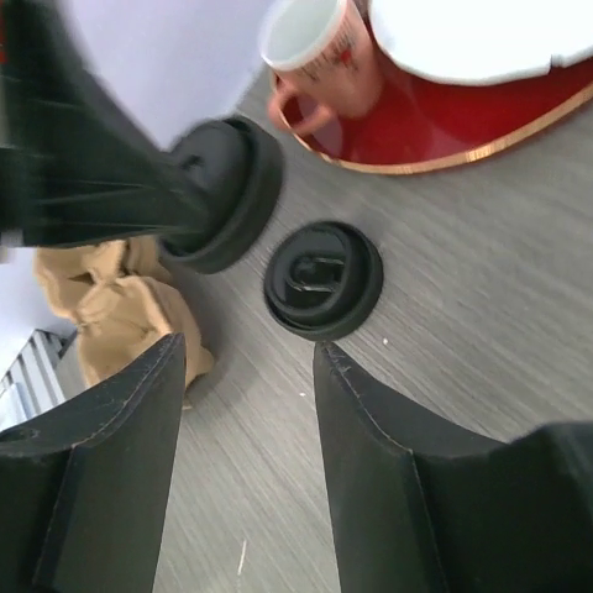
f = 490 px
- The lid — how far ahead of the fingertips along the approach axis?
Options: 14.5 centimeters | 7.6 centimeters
- 14.5 centimeters
- How far is the small cup at (316, 43) displaced sideways from the gripper fingers?
Options: left 4.1 centimeters | right 4.1 centimeters
- right 4.1 centimeters
- Distance the end effector must still advance to draw level with the small cup at (316, 43)?
Options: 51.1 centimeters | 24.6 centimeters
- 24.6 centimeters
